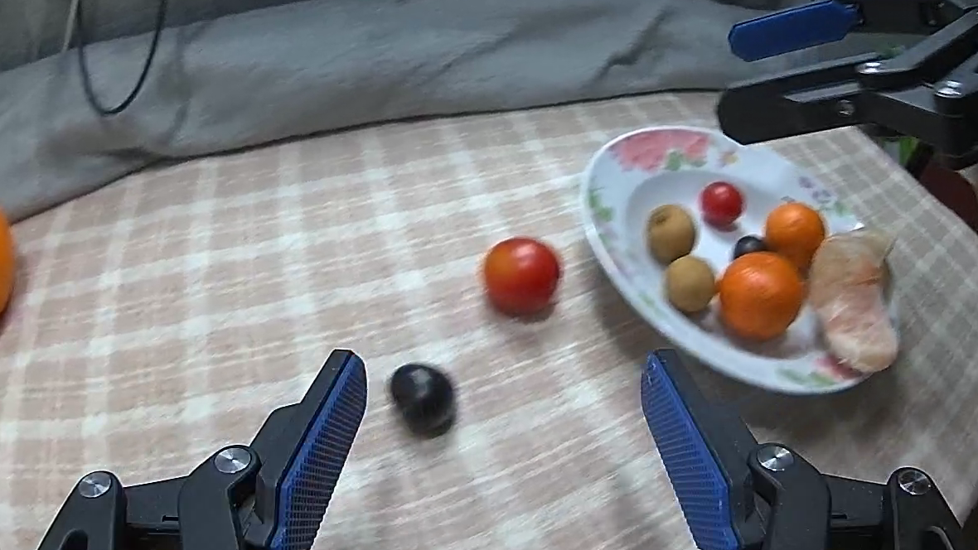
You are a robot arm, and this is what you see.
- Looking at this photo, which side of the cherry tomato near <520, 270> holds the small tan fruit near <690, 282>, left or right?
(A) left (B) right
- (B) right
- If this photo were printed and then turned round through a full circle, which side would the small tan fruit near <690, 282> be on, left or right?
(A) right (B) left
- (A) right
